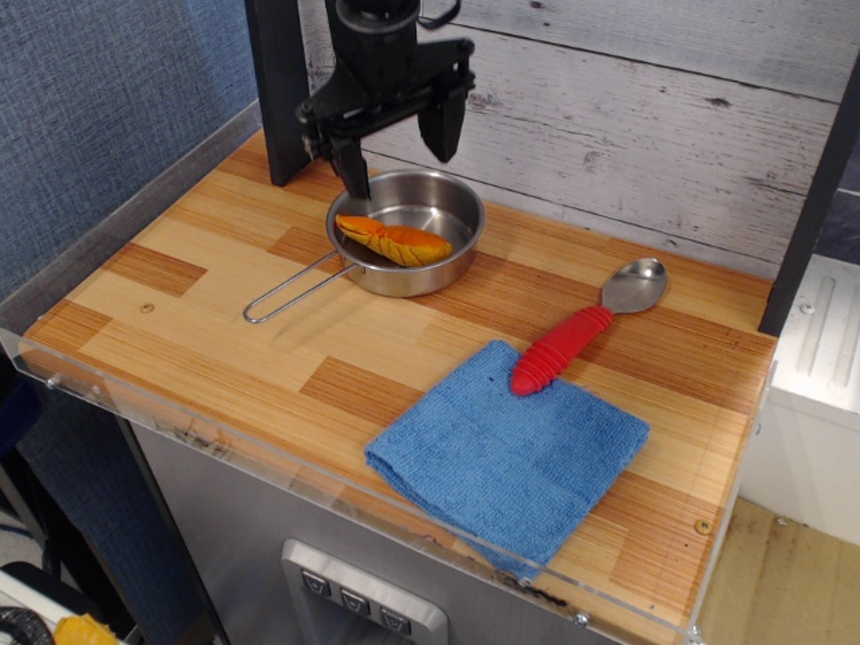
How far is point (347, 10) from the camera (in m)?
0.381
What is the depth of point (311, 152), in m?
0.428
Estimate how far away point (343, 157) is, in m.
0.430
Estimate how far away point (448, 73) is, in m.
0.440
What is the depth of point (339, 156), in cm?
42.8
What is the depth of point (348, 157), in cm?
43.2
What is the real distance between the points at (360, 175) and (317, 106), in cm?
4.8
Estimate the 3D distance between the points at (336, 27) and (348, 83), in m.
0.028
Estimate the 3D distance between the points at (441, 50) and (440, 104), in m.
0.028
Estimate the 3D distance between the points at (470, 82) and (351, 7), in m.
0.094
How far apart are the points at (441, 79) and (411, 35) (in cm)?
4.6
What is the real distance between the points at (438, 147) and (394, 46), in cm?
9.0
